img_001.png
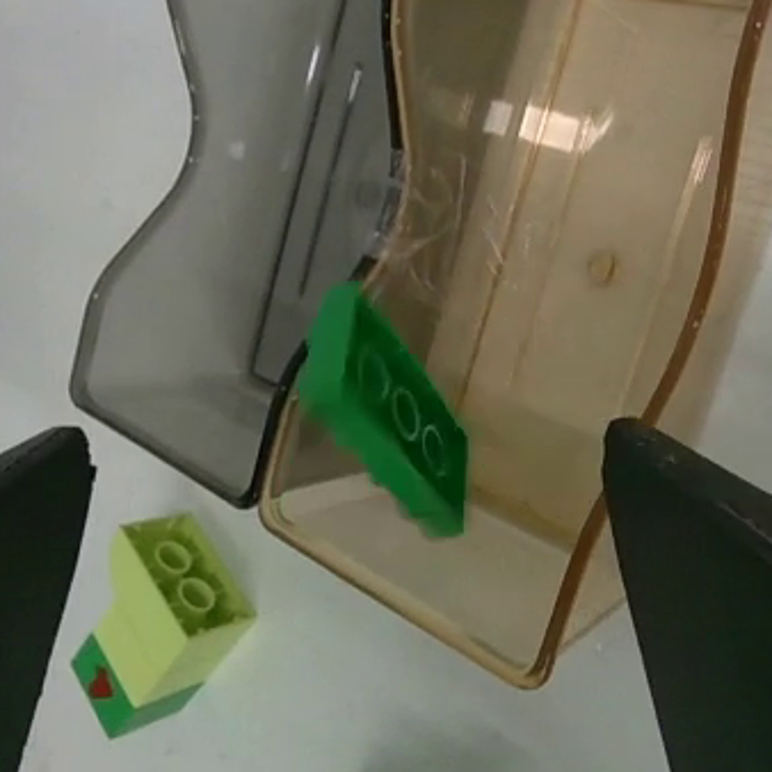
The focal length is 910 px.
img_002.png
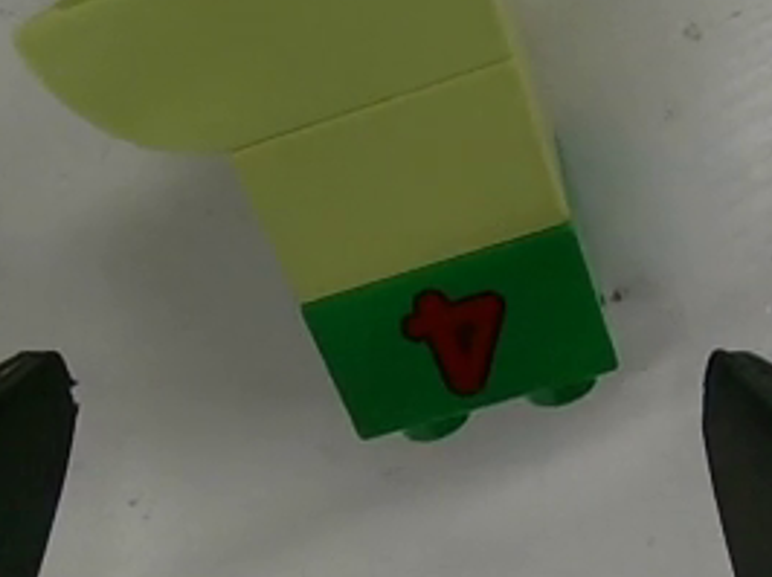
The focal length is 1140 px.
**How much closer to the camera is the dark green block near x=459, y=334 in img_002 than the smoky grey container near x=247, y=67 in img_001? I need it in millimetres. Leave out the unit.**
141

